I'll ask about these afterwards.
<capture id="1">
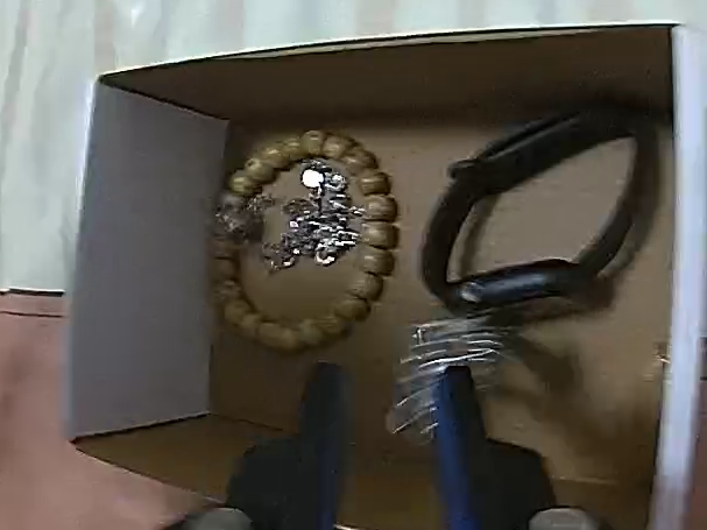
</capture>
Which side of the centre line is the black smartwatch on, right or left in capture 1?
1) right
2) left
1

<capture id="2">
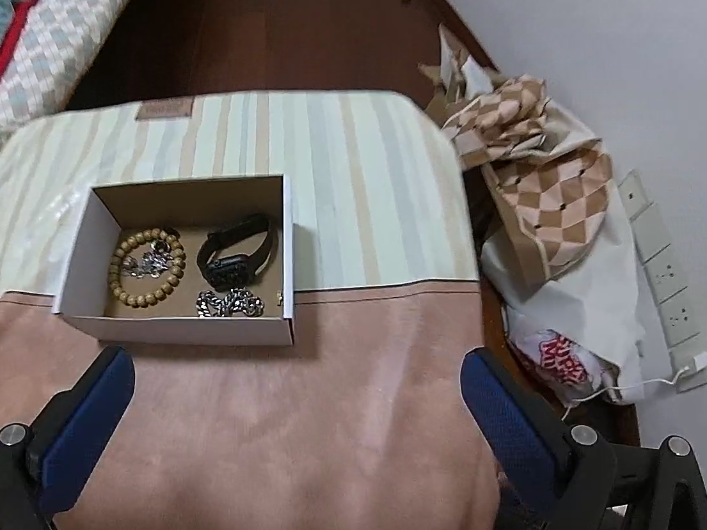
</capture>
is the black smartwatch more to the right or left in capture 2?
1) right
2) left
2

